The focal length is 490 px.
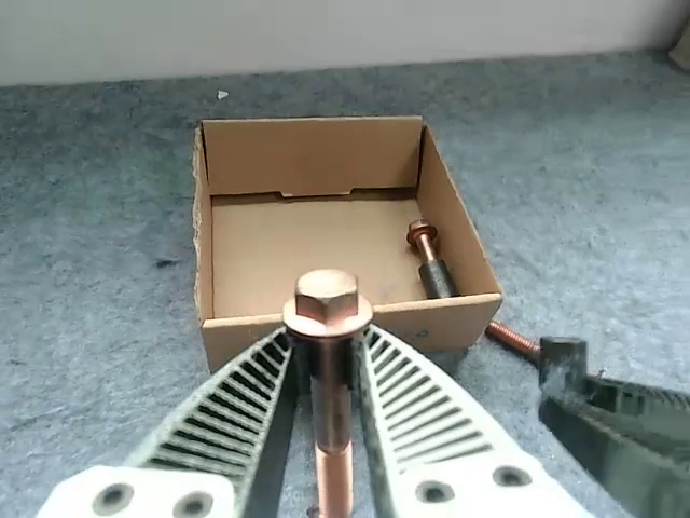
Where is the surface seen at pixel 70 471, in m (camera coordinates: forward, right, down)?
(0.227, -0.128, 0.099)

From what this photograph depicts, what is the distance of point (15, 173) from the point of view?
340 mm

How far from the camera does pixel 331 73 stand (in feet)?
1.488

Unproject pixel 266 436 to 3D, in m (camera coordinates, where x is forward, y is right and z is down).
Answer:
(0.092, -0.015, 0.033)

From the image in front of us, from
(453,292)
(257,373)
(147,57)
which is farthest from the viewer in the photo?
(147,57)

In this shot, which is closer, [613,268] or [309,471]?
[309,471]

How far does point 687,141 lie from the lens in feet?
1.463

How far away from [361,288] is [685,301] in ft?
0.722

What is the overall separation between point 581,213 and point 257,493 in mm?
356

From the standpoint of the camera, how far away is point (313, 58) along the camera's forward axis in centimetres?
45.0

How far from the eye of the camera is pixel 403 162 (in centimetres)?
34.6

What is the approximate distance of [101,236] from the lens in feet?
1.029

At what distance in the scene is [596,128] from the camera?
0.443m

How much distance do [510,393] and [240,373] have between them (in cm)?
21.0

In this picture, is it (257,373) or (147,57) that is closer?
(257,373)

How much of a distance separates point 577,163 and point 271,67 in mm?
281

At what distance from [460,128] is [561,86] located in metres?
0.139

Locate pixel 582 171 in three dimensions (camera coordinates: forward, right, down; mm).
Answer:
(403, 196, -72)

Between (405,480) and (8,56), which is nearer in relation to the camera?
(405,480)

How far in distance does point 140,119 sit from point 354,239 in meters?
0.202

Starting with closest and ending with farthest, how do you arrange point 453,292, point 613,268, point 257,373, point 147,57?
point 257,373 < point 453,292 < point 613,268 < point 147,57

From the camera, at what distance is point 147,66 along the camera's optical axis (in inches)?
16.42

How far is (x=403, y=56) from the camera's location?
1.555 feet
